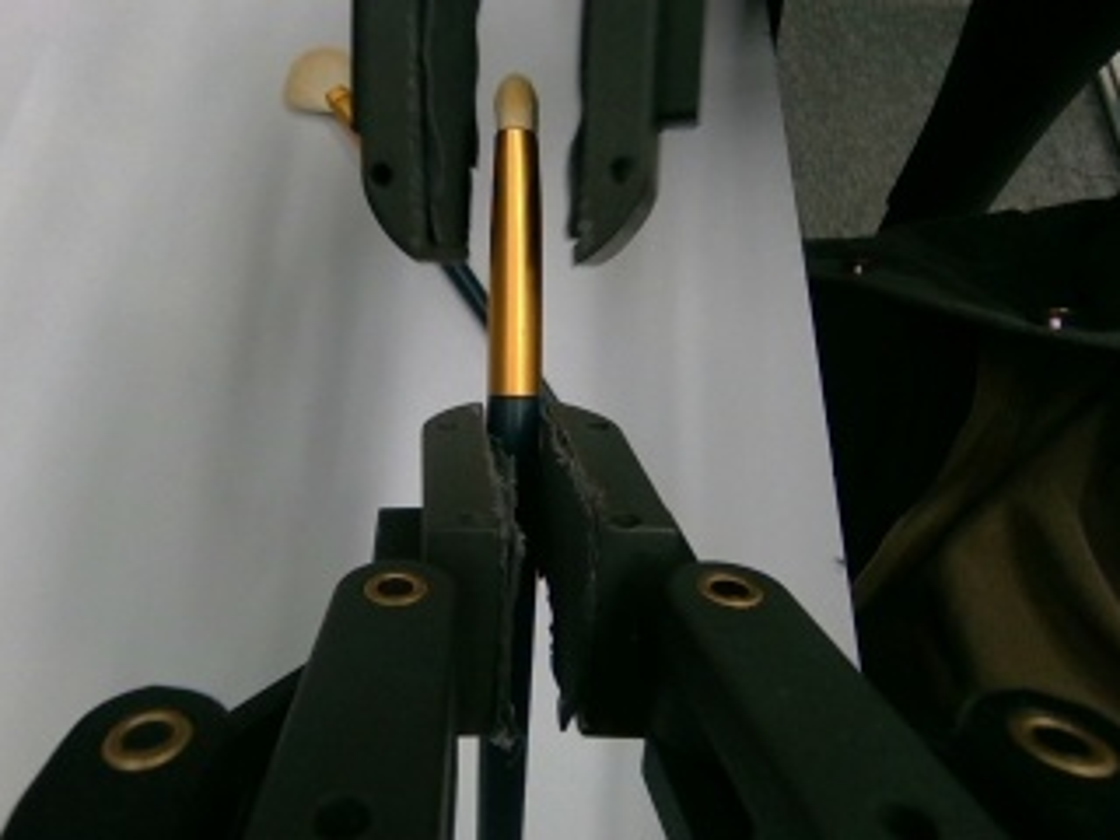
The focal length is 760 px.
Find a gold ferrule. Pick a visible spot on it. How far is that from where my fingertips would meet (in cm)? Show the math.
Where the fingertips would meet: at (513, 470), depth ≈ 11.4 cm
Gold ferrule: at (516, 159), depth ≈ 10.1 cm
Forward = object depth − fingertip depth = 10.1 − 11.4 = -1.3 cm
Right of the fingertips ≈ -0.1 cm
Down from the fingertips ≈ -4.2 cm
Total distance = √(forward² + right² + down²) = √((-1.3)² + (-0.1)² + (-4.2)²) = 4.4 cm
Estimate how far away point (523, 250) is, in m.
0.097
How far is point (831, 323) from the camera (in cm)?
37.1
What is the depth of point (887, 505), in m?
0.332
